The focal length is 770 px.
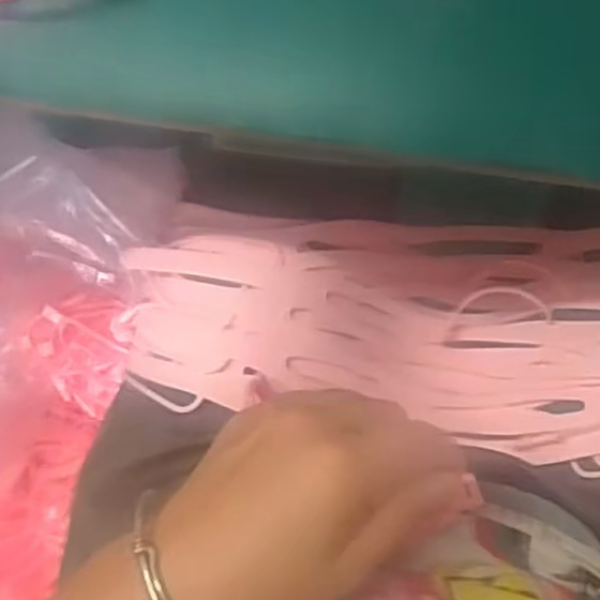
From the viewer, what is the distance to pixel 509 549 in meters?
0.347

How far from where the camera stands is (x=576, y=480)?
0.391m

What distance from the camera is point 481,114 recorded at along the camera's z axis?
303mm

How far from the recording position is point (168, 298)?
0.446 m

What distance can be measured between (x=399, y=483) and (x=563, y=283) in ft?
0.721

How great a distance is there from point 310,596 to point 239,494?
0.041 m

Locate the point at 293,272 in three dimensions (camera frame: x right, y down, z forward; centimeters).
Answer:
(-0.2, -1.4, 42.1)

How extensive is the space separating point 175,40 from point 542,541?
0.899 feet

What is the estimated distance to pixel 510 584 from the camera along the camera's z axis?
12.54 inches

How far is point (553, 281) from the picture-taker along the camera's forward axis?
1.449ft

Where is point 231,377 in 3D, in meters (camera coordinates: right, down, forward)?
(-0.033, 0.041, 0.413)

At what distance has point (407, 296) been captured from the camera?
1.527ft

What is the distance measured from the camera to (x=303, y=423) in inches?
10.85

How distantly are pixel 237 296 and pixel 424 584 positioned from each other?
18.1 centimetres

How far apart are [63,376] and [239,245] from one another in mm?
430

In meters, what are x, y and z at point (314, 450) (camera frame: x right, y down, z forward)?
(0.006, 0.052, 0.265)

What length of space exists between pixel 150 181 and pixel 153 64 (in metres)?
0.386

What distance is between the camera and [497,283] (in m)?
0.451
